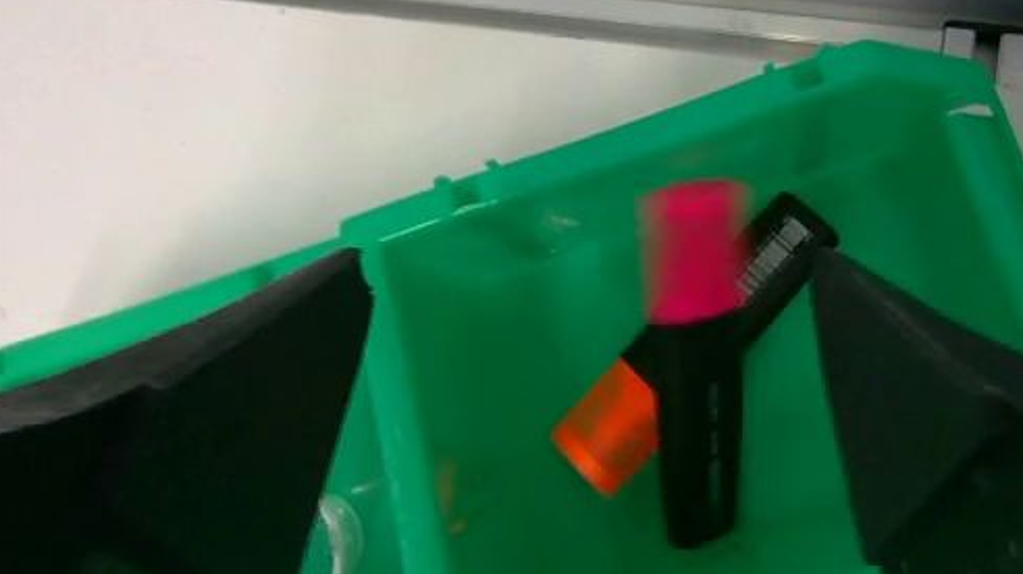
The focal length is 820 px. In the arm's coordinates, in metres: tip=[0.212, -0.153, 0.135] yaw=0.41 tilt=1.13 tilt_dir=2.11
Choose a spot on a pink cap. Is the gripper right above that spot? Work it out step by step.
Pink cap: pixel (695, 217)
Where the gripper would land: (681, 308)
Gap right in the picture ≈ 0.005 m
Gap up in the picture ≈ 0.025 m
Picture right, in the arm's axes = (cos(yaw), sin(yaw)) = (cos(0.41), sin(0.41)) = (0.917, 0.399)
Picture up, in the arm's axes = (-sin(yaw), cos(yaw)) = (-0.399, 0.917)
Move = gap right × picture right + gap up × picture up = 0.005 × (0.917, 0.399) + 0.025 × (-0.399, 0.917) = (-0.005, 0.025) m
Goal = tip + move = (0.212, -0.153) + (-0.005, 0.025) = (0.207, -0.128) m
Distance to move = √((-0.005)² + 0.025²) = 0.025 m
Lined up (within 0.02 m)? 0.025 ≥ 0.02, so no
